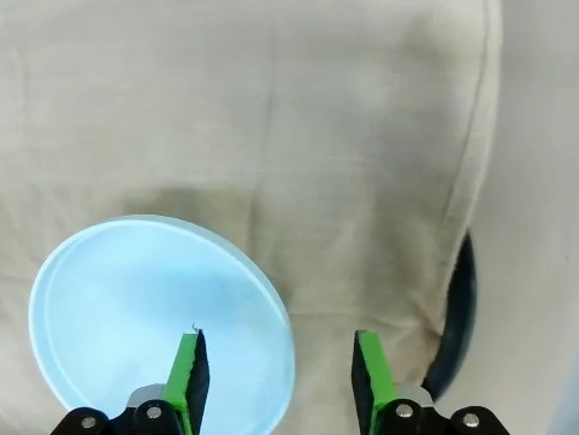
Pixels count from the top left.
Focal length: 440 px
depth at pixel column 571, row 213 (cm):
19.0
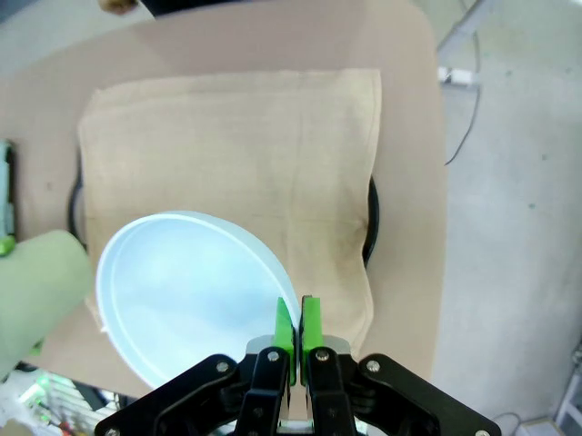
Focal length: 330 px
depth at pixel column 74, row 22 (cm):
122.5
